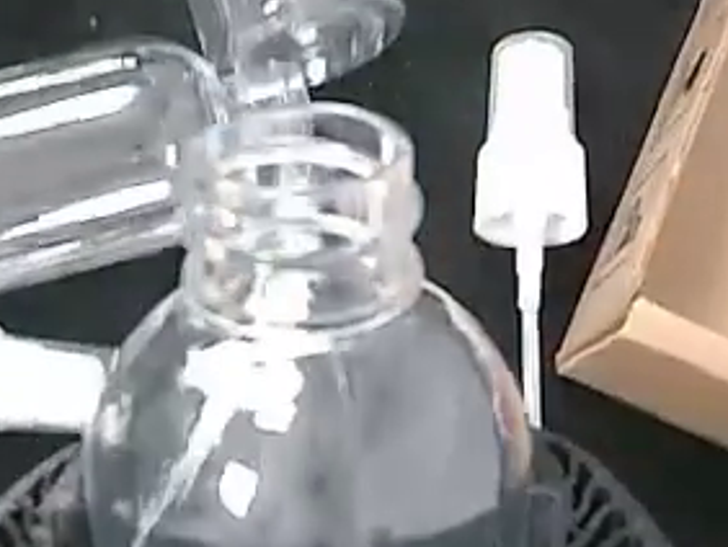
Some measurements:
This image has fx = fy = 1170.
estimated 3D distance, pixel <344, 365> to pixel <228, 424>:
0.5 in.
more remote of pixel <344, 365> and pixel <496, 47>:
Pixel <496, 47>.
pixel <626, 174> vs pixel <620, 277> closest:
Pixel <620, 277>.
